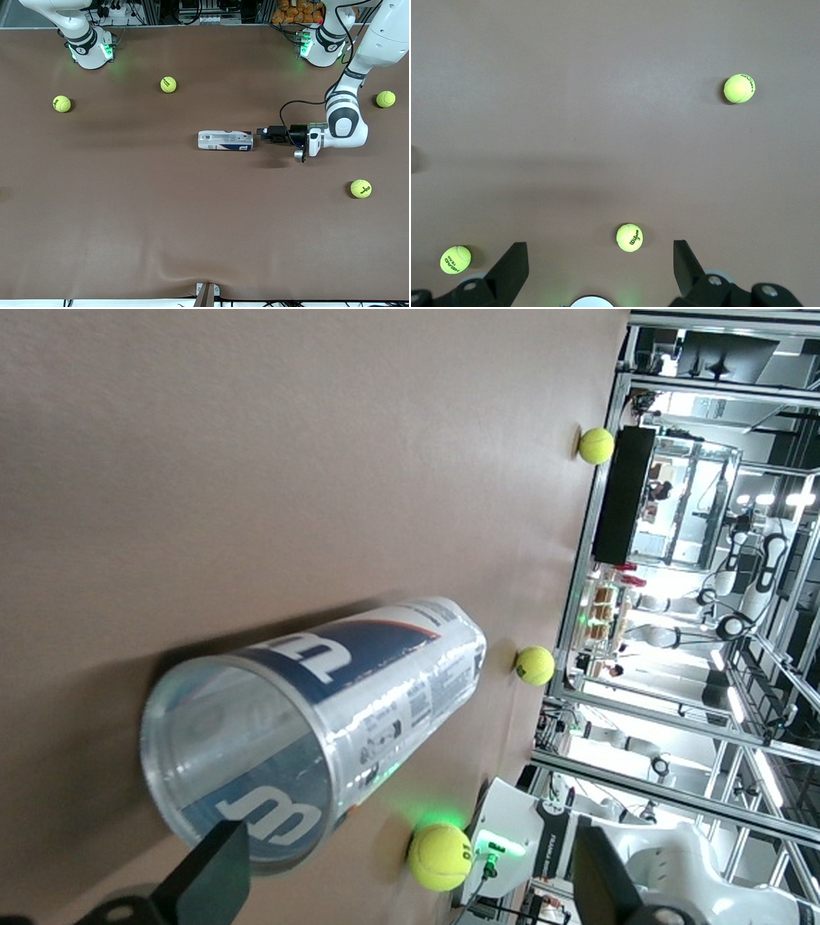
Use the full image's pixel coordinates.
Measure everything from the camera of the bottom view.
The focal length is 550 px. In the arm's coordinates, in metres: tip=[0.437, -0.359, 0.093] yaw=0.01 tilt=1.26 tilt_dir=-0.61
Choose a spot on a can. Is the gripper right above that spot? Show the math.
Can: at (317, 725)
Going straight down, the gripper lands at: (164, 768)
Offset right in the picture ≈ 0.023 m
Offset up in the picture ≈ 0.017 m
Picture right, in the arm's axes = (cos(yaw), sin(yaw)) = (cos(0.01), sin(0.01)) = (1.000, 0.010)
Picture up, in the arm's axes = (-sin(yaw), cos(yaw)) = (-0.010, 1.000)
Move = offset right × picture right + offset up × picture up = 0.023 × (1.000, 0.010) + 0.017 × (-0.010, 1.000) = (0.023, 0.017) m
New position = tip + move = (0.437, -0.359) + (0.023, 0.017) = (0.460, -0.342) m
Length of the move = √(0.023² + 0.017²) = 0.029 m
Lined up (within 0.02 m)? 0.029 ≥ 0.02, so no
